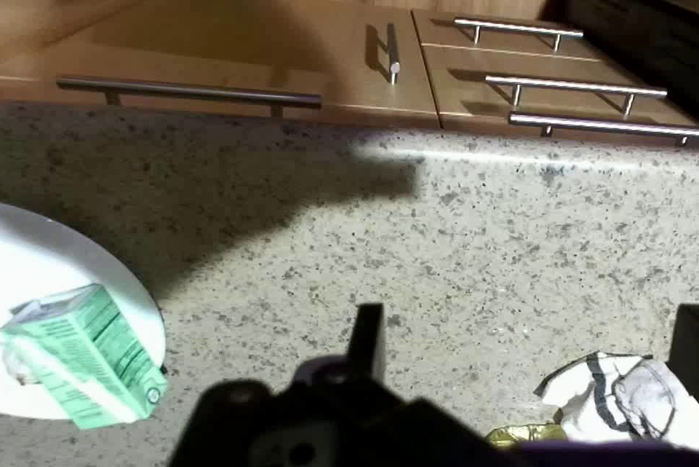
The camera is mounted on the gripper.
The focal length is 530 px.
Estimate the actual length of the green box.
Answer: Estimated 116mm.
how far between the plate at x=8, y=255 and the green box at x=89, y=364
Answer: Estimated: 101mm.
